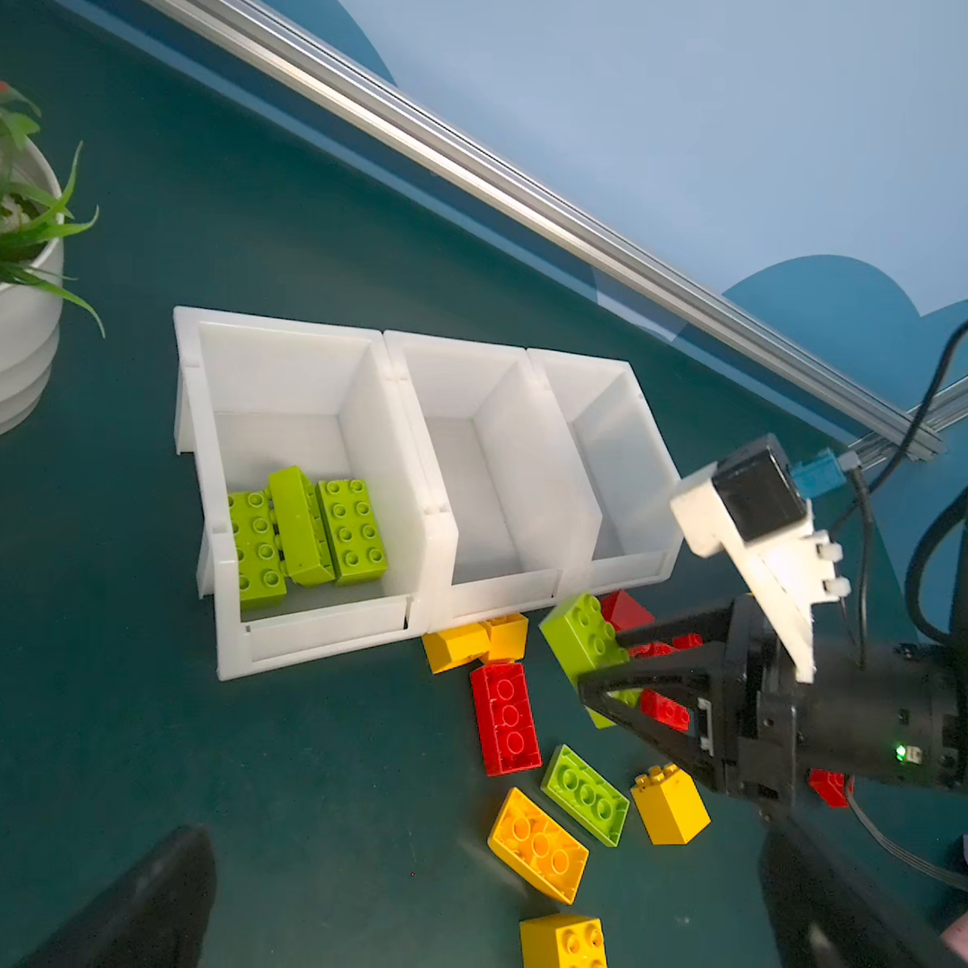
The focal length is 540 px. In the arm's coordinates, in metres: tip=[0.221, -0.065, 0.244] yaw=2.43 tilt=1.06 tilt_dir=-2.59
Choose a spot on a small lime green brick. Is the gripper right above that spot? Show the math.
Small lime green brick: pixel (296, 509)
Going straight down, the gripper lands at: (252, 859)
Error right in the picture ~ -0.013 m (as if seen from straight overhead; perspective puts the point's pixel right of the landing spot)
Error up in the picture ~ 0.167 m
Picture right, in the arm's axes = (cos(yaw), sin(yaw)) = (cos(2.43), sin(2.43)) = (-0.757, 0.653)
Picture up, in the arm's axes = (-sin(yaw), cos(yaw)) = (-0.653, -0.757)
Move = error right * picture right + error up * picture up = -0.013 * (-0.757, 0.653) + 0.167 * (-0.653, -0.757) = (-0.099, -0.135) m
Goal = tip + move = (0.221, -0.065) + (-0.099, -0.135) = (0.122, -0.200) m
Distance to move = sqrt((-0.099)**2 + (-0.135)**2) = 0.167 m
Lined up (within 0.02 m)? 0.167 >= 0.02, so no
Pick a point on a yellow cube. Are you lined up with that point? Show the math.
Yellow cube: pixel (667, 798)
Going straight down, the gripper lands at: (252, 859)
Error right in the picture ~ 0.265 m
Error up in the picture ~ 0.033 m
Picture right, in the arm's axes = (cos(yaw), sin(yaw)) = (cos(2.43), sin(2.43)) = (-0.757, 0.653)
Picture up, in the arm's axes = (-sin(yaw), cos(yaw)) = (-0.653, -0.757)
Move = error right * picture right + error up * picture up = 0.265 * (-0.757, 0.653) + 0.033 * (-0.653, -0.757) = (-0.222, 0.148) m
Goal = tip + move = (0.221, -0.065) + (-0.222, 0.148) = (-0.001, 0.083) m
Distance to move = sqrt((-0.222)**2 + 0.148**2) = 0.267 m
Lined up (within 0.02 m)? 0.267 >= 0.02, so no
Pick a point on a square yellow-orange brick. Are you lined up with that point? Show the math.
Square yellow-orange brick: pixel (506, 630)
Going straight down, the gripper lands at: (252, 859)
Error right in the picture ~ 0.135 m
Error up in the picture ~ 0.125 m
Picture right, in the arm's axes = (cos(yaw), sin(yaw)) = (cos(2.43), sin(2.43)) = (-0.757, 0.653)
Picture up, in the arm's axes = (-sin(yaw), cos(yaw)) = (-0.653, -0.757)
Move = error right * picture right + error up * picture up = 0.135 * (-0.757, 0.653) + 0.125 * (-0.653, -0.757) = (-0.184, -0.006) m
Goal = tip + move = (0.221, -0.065) + (-0.184, -0.006) = (0.037, -0.071) m
Distance to move = sqrt((-0.184)**2 + (-0.006)**2) = 0.184 m
Lined up (within 0.02 m)? 0.184 >= 0.02, so no
